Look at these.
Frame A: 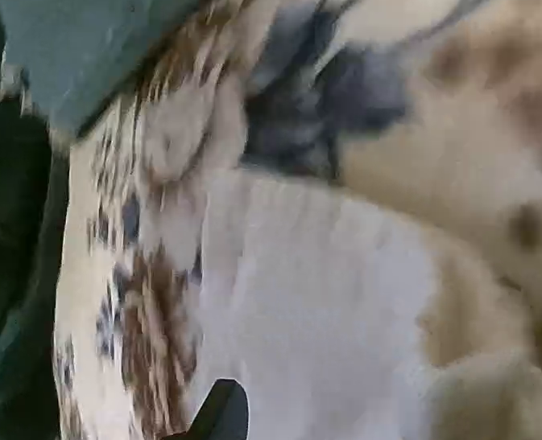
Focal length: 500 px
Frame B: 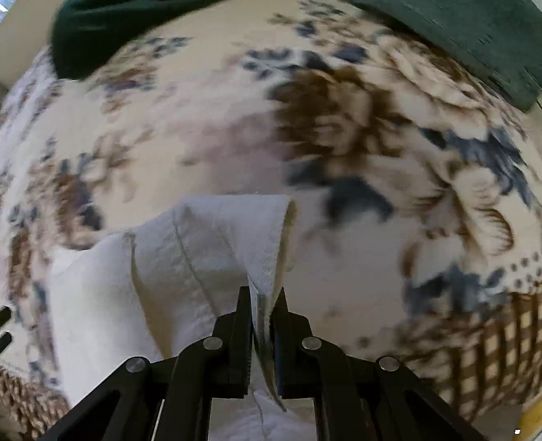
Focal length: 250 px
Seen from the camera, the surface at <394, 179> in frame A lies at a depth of 15.3 centimetres.
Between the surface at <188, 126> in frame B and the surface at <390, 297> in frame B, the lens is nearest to the surface at <390, 297> in frame B.
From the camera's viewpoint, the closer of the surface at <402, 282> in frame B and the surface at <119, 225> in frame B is the surface at <402, 282> in frame B.
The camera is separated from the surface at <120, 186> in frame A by 43.1 centimetres.
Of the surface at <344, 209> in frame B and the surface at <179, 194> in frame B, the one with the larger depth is the surface at <179, 194> in frame B.
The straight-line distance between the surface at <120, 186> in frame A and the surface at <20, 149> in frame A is 32.1 centimetres.
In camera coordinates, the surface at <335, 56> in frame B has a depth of 27.9 centimetres.
